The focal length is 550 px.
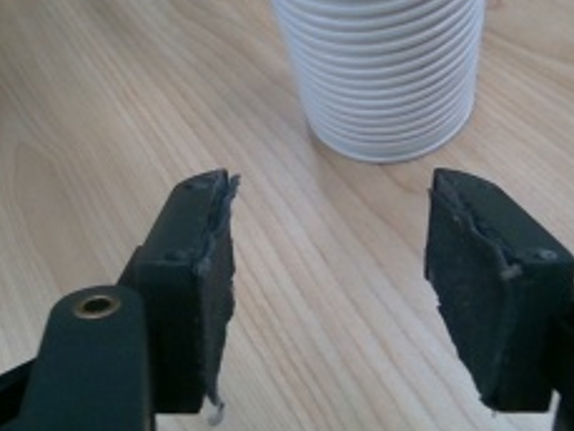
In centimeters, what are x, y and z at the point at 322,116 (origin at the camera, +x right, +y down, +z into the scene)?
(1.4, -3.9, 21.0)

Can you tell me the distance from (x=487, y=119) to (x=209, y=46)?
0.141 meters

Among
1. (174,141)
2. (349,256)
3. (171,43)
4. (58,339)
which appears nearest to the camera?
(58,339)

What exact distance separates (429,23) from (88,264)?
16.5 cm

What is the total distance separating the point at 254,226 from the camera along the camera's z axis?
0.728 ft

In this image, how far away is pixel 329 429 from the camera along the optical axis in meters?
0.181

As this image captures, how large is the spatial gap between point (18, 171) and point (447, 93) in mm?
203

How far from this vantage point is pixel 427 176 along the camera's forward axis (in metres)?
0.215

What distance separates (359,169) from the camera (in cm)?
22.3

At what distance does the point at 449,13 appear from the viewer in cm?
16.1

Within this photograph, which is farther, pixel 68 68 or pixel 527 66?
pixel 68 68

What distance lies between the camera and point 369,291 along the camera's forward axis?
0.199 meters

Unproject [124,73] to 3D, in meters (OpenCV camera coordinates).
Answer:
(-0.085, -0.074, 0.279)

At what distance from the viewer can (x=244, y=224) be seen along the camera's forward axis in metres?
0.223

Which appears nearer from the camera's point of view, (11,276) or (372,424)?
(372,424)

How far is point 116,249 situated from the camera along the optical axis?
232 millimetres

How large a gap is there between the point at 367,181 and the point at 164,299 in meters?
0.156

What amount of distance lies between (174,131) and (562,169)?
0.544 ft

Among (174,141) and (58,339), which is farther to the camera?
(174,141)

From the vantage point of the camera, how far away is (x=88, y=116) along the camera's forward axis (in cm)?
27.1

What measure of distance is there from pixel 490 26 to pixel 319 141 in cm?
9.5

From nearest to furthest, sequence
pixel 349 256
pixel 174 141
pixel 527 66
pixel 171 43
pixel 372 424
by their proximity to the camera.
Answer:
pixel 372 424 → pixel 349 256 → pixel 527 66 → pixel 174 141 → pixel 171 43

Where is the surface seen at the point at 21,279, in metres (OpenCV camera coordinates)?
(-0.115, 0.027, 0.236)
